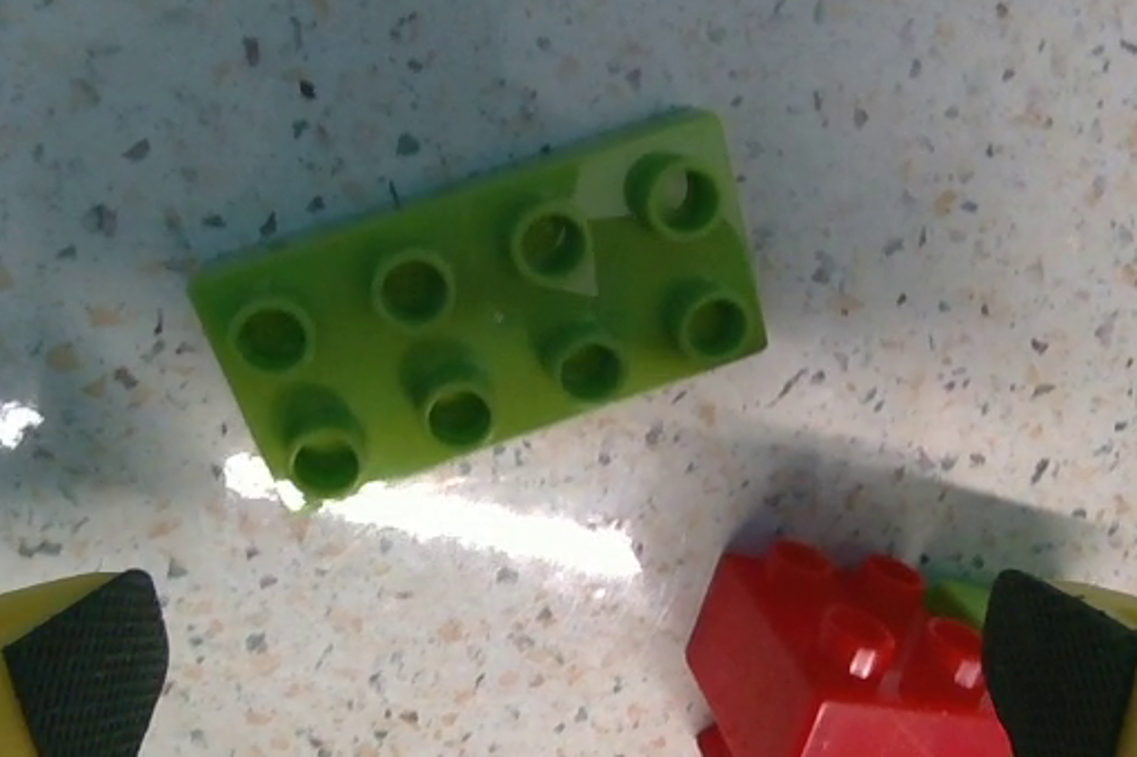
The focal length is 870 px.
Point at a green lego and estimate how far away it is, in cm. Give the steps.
Pixel: (481, 306)
Edges: (235, 394), (743, 225)
Size in pixels = sqrt((743 - 235)^2 + (394 - 225)^2) = 535 px
True size ≈ 6.2 cm
Distance from the camera = focal length * true size / size in pixels = 870 * 6.2 / 535 = 10.1 cm
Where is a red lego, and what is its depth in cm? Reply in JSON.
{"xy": [853, 695], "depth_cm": 10.4}
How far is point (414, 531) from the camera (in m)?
0.118
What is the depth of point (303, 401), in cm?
9.9
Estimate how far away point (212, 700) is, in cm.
12.0
